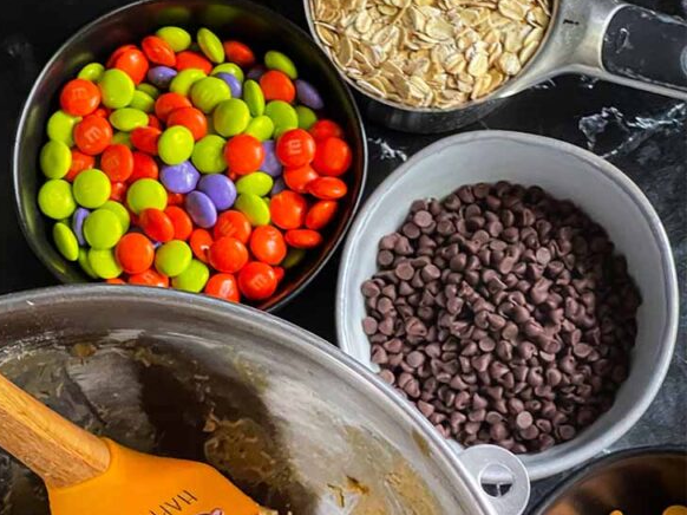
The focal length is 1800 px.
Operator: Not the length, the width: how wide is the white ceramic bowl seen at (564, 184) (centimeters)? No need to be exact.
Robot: About 11 centimeters.
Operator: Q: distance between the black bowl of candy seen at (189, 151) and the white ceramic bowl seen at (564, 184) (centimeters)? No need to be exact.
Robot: Roughly 13 centimeters.
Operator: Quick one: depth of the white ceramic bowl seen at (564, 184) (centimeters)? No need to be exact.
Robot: 62 centimeters, roughly.
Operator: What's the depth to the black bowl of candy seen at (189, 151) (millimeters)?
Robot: 619 millimeters, roughly.
